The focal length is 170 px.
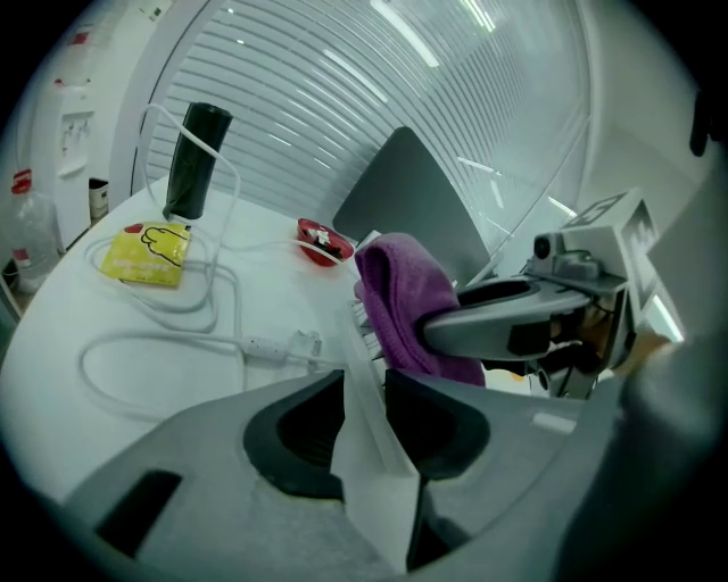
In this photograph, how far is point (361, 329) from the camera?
0.128m

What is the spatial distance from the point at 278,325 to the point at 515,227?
1121 millimetres

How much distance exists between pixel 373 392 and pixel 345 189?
0.360 meters

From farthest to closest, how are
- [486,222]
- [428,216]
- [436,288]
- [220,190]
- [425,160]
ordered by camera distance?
[486,222] → [428,216] → [425,160] → [220,190] → [436,288]

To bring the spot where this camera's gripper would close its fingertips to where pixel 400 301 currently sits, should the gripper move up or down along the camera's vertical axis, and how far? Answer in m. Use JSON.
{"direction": "up", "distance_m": 0.046}

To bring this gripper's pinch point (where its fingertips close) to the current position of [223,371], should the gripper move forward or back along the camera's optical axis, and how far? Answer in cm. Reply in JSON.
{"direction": "back", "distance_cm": 3.0}

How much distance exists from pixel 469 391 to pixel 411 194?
0.371 m

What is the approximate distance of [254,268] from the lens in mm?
156

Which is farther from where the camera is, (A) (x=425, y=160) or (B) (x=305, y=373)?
(A) (x=425, y=160)

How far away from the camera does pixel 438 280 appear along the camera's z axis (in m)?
0.101

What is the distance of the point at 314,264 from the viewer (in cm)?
23.1

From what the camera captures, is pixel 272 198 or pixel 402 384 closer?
pixel 402 384

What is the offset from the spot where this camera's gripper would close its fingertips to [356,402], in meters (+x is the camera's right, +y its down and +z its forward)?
(-0.014, 0.034, 0.007)

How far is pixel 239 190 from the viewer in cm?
24.2

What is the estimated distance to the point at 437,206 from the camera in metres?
0.380

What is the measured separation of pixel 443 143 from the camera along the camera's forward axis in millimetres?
324

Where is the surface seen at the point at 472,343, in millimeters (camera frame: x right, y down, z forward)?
(61, 31, 85)

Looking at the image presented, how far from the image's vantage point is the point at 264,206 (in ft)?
0.927

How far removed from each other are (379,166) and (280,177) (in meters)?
0.180

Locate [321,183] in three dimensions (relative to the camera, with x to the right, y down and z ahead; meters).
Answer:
(-0.085, -0.208, 0.302)

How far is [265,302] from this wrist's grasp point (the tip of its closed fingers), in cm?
10.6

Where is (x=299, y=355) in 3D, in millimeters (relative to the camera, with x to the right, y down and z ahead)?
(-47, 48, 115)

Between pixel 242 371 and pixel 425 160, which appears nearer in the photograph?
pixel 242 371

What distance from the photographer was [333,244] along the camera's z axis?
0.906 ft

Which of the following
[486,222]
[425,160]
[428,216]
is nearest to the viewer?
[425,160]

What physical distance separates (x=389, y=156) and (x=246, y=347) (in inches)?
13.29

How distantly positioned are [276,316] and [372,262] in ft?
0.316
